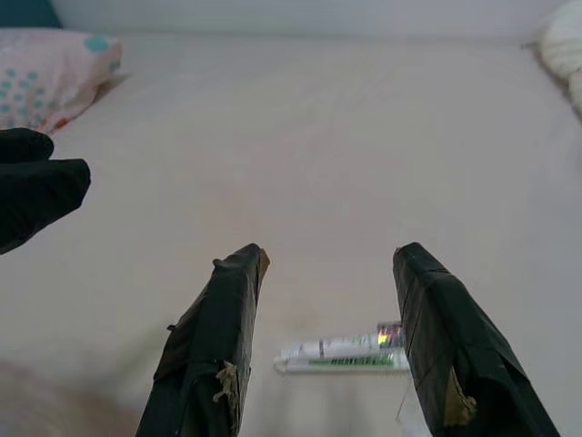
Question: Please tell me the depth of the tube at (346, 355) as seen from the camera.
Answer: 31.1 cm

Question: farther from camera: the spot at (16, 183) or the spot at (456, 289)?
Answer: The spot at (16, 183)

Question: Tell me the distance from the camera to the spot at (136, 96).
Answer: 76.0 cm

Question: Between the spot at (26, 408) and the tube at (346, 355), how far is it?
Answer: 29.4 cm

Question: Tell me the distance from the camera to the spot at (349, 215).
Answer: 45.1 cm

Question: distance from the spot at (136, 96) to the spot at (528, 229)?
Answer: 72.5 cm

